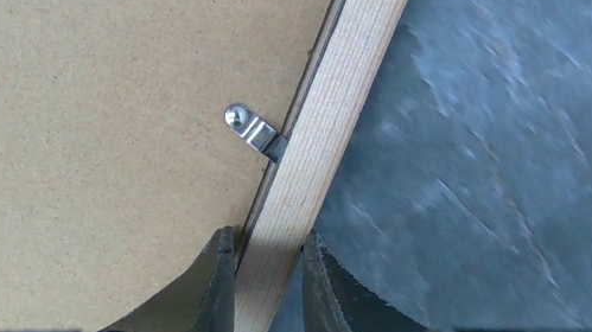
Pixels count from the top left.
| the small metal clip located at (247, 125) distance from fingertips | 3.4 cm |
